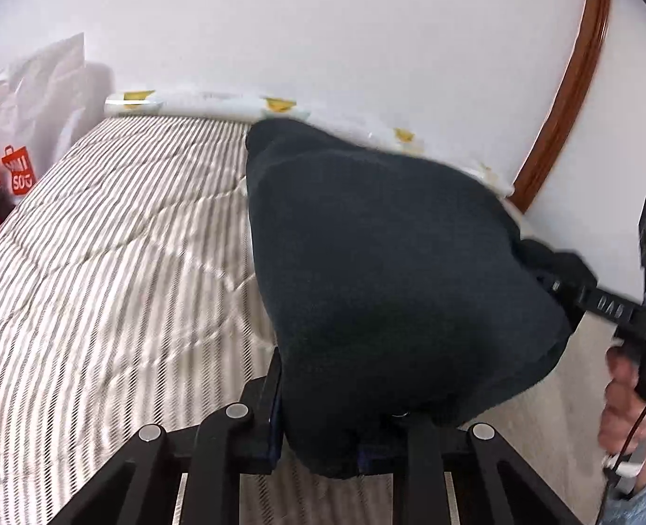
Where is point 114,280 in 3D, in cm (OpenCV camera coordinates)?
(-13.5, 1.0, 15.4)

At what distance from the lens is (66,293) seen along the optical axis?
0.13 meters

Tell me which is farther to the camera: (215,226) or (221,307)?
(215,226)

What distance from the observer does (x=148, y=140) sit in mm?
303

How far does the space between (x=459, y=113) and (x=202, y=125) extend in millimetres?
508

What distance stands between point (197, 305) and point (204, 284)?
18 millimetres

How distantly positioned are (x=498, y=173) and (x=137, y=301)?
2.585 feet

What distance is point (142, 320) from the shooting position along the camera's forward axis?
14.2 cm

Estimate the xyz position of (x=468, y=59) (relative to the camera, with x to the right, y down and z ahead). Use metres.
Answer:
(0.296, -0.416, 0.426)

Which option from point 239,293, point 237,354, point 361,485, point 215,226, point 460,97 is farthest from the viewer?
point 460,97

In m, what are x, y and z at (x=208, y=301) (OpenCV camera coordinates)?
(-0.070, 0.024, 0.166)

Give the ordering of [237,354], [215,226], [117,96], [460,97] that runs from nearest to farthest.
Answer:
[237,354], [215,226], [117,96], [460,97]

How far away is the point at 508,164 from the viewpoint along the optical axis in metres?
0.63

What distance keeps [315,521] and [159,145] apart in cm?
39.1

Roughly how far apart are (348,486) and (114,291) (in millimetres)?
175

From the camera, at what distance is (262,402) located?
3.18 inches

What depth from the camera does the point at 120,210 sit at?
0.664 feet

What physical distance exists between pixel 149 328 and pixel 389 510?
0.534 feet

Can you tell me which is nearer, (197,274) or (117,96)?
(197,274)

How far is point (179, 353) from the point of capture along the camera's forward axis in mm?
136

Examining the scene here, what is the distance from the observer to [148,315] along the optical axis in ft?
0.48

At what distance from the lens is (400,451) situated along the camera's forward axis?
6.4cm
